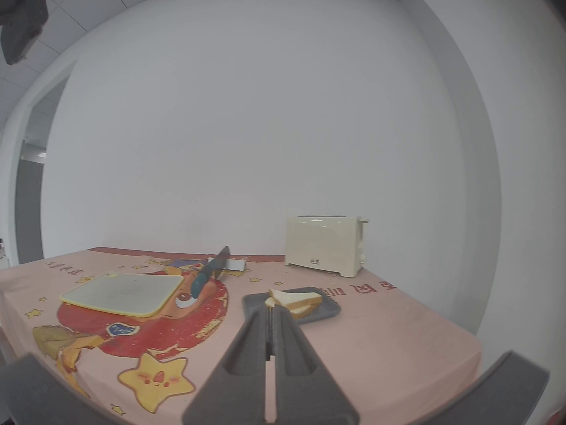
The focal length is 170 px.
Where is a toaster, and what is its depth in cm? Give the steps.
Pixel: (326, 243)
Edges: (324, 270), (327, 216)
Size in pixels = √((327 - 324)² + (270 - 216)²) = 54 px
True size ≈ 15.3 cm
Depth = focal length × true size / size in pixels = 170 × 15.3 / 54 = 48.2 cm
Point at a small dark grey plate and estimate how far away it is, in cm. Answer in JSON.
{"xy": [253, 302], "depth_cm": 31.1}
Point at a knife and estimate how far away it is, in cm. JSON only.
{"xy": [217, 264], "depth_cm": 40.0}
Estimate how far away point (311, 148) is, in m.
0.68
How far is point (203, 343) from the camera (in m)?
0.19
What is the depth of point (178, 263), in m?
0.53
